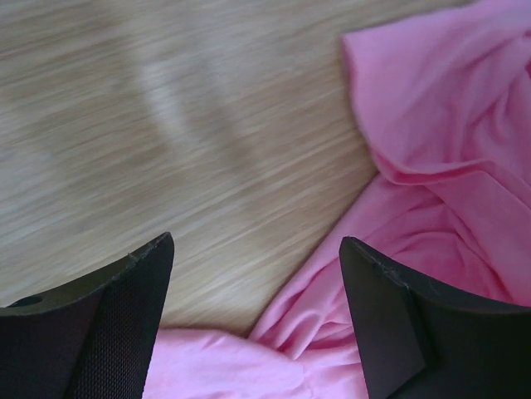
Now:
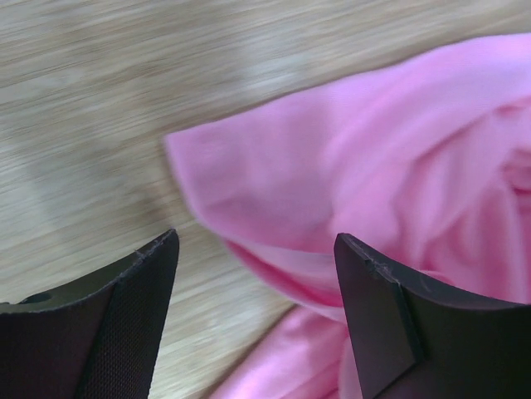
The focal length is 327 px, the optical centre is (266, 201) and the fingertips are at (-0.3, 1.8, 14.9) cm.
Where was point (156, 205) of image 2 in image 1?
[309, 79]
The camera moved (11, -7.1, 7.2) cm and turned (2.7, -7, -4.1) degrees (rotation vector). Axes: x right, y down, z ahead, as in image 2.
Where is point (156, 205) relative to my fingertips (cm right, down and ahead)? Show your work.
Match in image 1: (309, 79)
Lens distortion: small
Without the rotation = (309, 79) rotated by (-2.7, 7, 4.1) degrees = (358, 98)
Disparity in x = 358 − 156 = 202 px
Pixels from centre = 358 − 266 = 92 px
Depth = (focal length × move right − pixels from centre × move ahead) / disparity = (327 × 11 − 92 × 7.2) / 202 = (3597 − 662.4) / 202 = 2934.6 / 202 = 14.5 cm
Right of the camera = (x − centre x) × depth / focal length = (156 − 266) × 14.5 / 327 = -4.9 cm
Down from the camera = (y − centre y) × depth / focal length = (205 − 201) × 14.5 / 327 = 0.2 cm
From the fingertips = (right, down, depth) − fingertips = (-4.9, 0.2, 14.5) − (-0.3, 1.8, 14.9) = (-4.6, -1.6, -0.4) cm
If I closed now, would that point be between the fingertips? maybe
